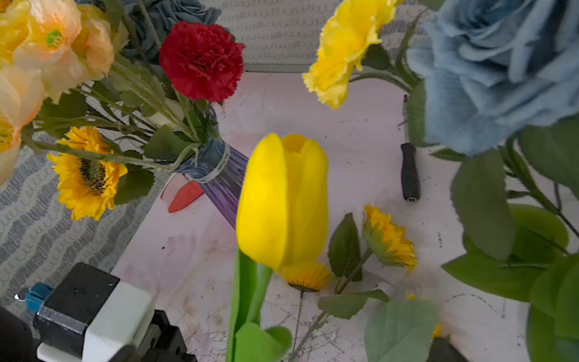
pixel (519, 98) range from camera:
125 mm
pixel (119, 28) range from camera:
331 mm
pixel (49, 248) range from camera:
700 mm
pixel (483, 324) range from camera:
404 mm
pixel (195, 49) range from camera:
300 mm
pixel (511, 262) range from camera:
223 mm
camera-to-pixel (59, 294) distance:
172 mm
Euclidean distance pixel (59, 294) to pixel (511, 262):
248 mm
